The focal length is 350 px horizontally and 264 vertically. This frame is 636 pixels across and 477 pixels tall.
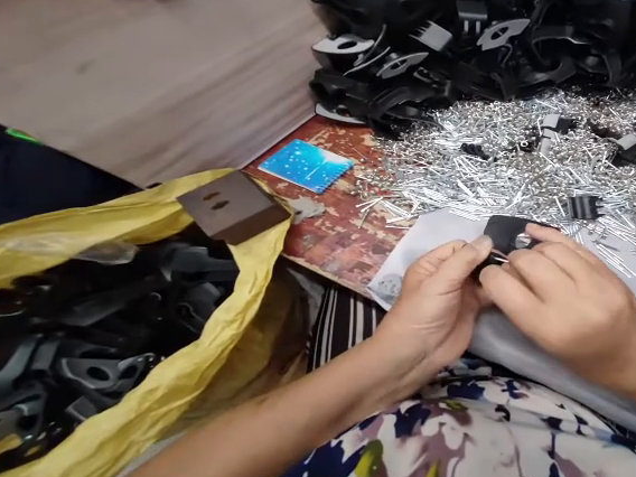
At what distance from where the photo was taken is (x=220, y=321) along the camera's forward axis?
422mm

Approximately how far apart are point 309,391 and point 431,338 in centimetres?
9.3

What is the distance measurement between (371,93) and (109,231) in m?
0.359

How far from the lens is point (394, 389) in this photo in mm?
272

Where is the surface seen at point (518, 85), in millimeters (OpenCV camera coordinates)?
(251, -275, 389)

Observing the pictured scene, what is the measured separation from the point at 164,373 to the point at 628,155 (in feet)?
1.832

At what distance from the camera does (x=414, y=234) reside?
40.3 centimetres

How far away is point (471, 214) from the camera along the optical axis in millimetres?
377

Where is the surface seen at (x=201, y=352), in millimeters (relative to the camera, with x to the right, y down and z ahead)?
(-91, 131, 416)

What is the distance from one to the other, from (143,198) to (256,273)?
0.169 metres

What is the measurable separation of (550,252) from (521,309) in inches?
1.97

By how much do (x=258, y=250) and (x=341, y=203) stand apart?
0.111 m

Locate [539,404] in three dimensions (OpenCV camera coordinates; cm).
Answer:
(17.5, 18.6, 27.7)

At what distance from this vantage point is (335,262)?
17.26 inches

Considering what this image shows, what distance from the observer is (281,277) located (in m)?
0.586

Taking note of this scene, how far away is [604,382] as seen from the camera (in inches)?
7.39

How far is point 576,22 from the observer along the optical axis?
0.310 m

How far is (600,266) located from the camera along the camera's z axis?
0.177 metres
